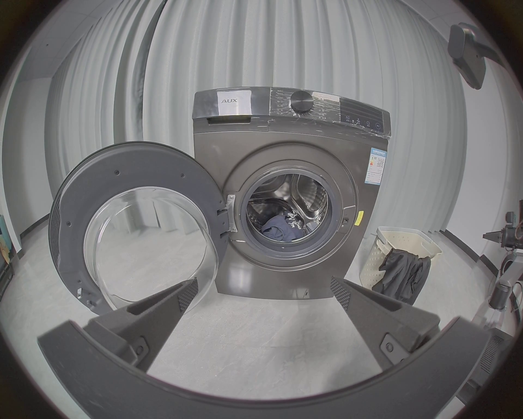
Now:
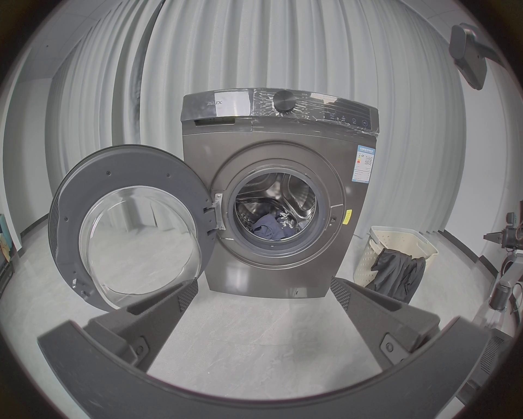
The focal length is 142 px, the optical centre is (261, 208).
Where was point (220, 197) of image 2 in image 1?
[232, 198]
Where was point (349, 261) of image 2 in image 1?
[356, 261]
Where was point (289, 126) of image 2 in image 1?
[305, 127]
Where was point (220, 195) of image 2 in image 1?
[232, 197]
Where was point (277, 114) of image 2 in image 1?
[294, 115]
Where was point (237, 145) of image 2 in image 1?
[253, 145]
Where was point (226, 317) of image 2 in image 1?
[235, 320]
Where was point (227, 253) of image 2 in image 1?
[237, 255]
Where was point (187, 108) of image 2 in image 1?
[199, 106]
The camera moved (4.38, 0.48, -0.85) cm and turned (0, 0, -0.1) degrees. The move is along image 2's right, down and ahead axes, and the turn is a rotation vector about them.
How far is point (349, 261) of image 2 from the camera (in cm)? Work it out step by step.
Match in image 1: (356, 261)
Lens distortion: too large to triangulate
Estimated depth ≈ 88.6 cm
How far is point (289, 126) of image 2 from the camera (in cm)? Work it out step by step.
Match in image 1: (305, 127)
Lens distortion: too large to triangulate
Estimated depth ≈ 34.3 cm
